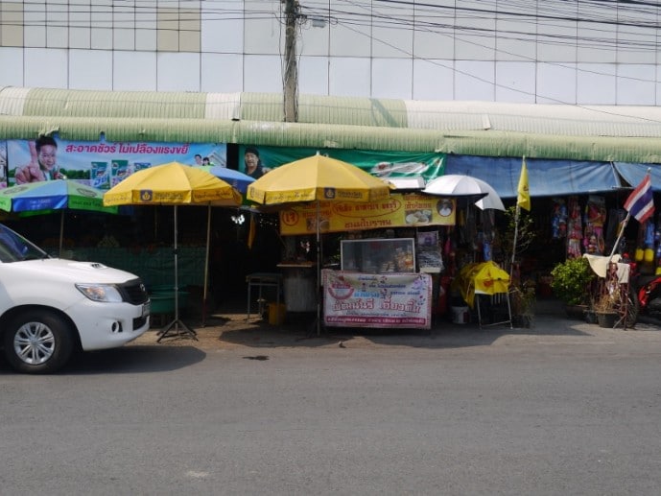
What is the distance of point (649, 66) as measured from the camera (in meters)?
20.6

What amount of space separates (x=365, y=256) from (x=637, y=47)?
592 inches

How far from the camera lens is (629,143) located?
43.7ft

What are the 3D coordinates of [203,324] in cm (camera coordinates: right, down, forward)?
(-221, 134, 1130)

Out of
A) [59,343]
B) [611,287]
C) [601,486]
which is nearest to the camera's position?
[601,486]

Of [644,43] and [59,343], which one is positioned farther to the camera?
[644,43]

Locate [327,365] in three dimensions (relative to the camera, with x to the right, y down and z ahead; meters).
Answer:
(-0.04, 1.51, 8.36)

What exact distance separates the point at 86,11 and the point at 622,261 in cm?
1727

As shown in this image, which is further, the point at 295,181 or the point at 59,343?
the point at 295,181

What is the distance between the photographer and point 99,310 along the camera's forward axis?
7486 mm

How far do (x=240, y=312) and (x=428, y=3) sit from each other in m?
12.9

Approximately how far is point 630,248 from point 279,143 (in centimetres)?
775

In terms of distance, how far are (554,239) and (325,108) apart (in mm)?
5782

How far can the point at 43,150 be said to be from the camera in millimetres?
12067

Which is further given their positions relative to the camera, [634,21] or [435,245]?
[634,21]

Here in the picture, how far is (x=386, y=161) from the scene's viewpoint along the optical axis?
496 inches

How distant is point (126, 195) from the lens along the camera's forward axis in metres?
9.49

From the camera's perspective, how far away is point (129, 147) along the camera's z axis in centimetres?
1218

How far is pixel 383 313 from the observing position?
10.4 m

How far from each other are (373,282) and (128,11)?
14517 millimetres

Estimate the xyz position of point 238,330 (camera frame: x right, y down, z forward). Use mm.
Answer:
(-1577, 1413, 11093)

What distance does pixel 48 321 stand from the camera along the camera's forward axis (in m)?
7.43

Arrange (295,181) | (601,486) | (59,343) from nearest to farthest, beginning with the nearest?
(601,486) → (59,343) → (295,181)
